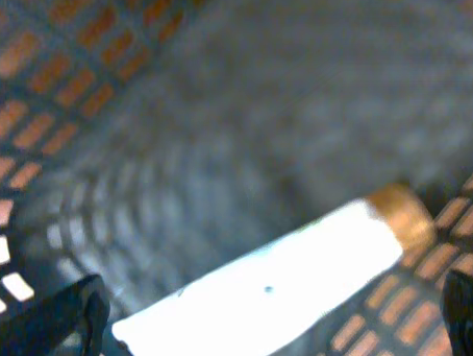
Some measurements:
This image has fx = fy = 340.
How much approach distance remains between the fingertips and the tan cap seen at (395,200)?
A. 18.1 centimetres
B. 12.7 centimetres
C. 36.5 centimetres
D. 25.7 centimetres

B. 12.7 centimetres

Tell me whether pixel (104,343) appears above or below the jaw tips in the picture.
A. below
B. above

A. below

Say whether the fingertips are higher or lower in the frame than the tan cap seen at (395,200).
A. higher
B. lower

B. lower

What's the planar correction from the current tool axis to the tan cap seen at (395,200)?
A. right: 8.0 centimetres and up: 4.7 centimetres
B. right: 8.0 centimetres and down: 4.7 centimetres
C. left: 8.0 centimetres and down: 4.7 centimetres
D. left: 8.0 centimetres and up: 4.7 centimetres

B. right: 8.0 centimetres and down: 4.7 centimetres

